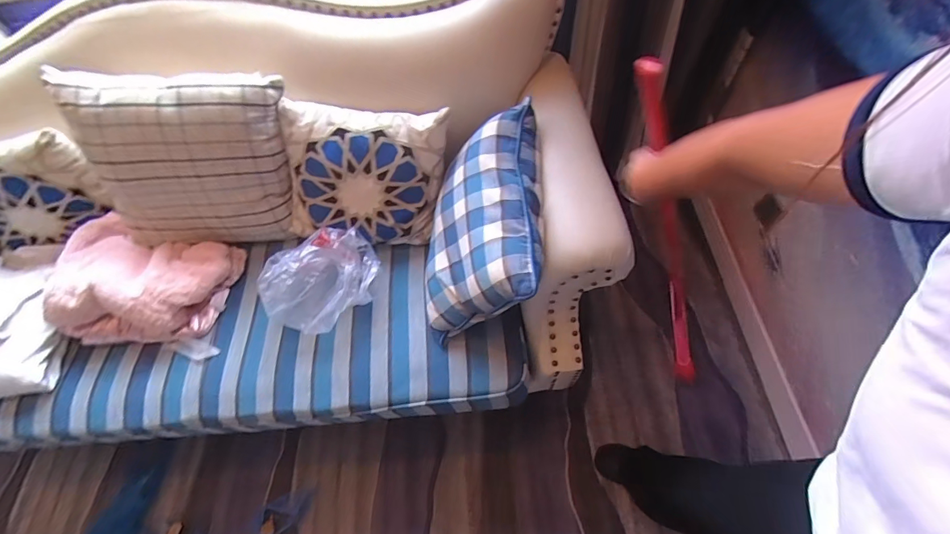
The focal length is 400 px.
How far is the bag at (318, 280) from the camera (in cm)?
97.0
